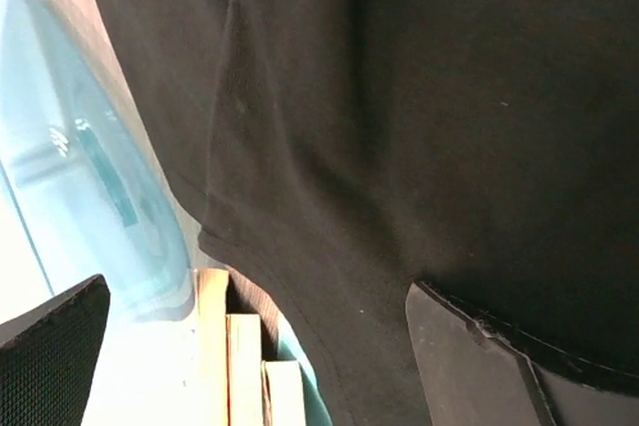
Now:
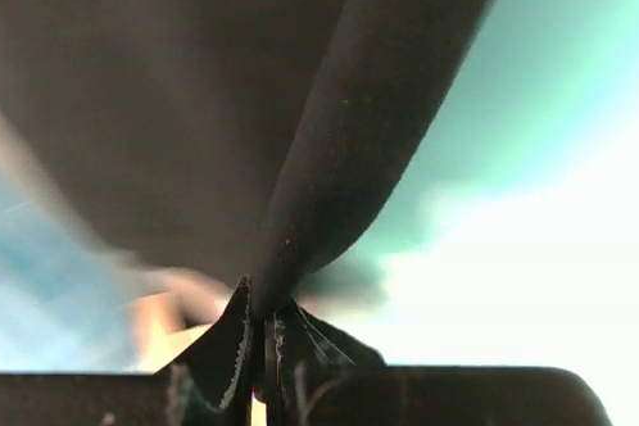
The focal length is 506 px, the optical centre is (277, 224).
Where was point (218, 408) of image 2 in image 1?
on the gripper
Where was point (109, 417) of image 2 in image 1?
on the gripper
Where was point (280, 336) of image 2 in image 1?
on the gripper
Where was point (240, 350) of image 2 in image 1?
on the gripper
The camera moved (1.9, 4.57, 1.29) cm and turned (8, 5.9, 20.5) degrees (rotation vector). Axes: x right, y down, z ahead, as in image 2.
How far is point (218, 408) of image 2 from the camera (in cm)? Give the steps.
Same point in image 1: it moves with the camera, so can't triangulate
Estimated depth ~ 4.3 cm
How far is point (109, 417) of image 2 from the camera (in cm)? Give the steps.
Same point in image 1: it moves with the camera, so can't triangulate
Estimated depth ~ 3.2 cm
